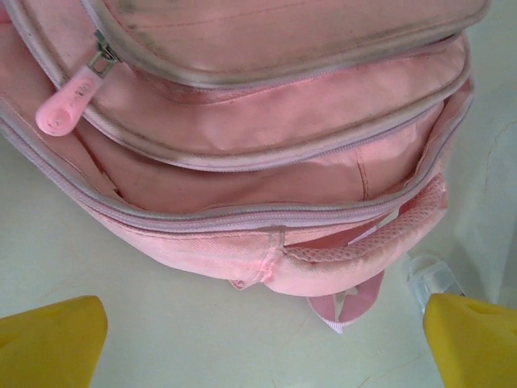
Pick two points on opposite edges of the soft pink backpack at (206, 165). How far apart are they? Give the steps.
Real span ≈ 22.3 cm
Opposite edges: (36, 165), (443, 165)
Span in pixels = 443 - 36 = 407 px
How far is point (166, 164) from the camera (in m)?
0.143
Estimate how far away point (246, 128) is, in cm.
14.2
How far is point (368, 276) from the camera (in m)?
0.174
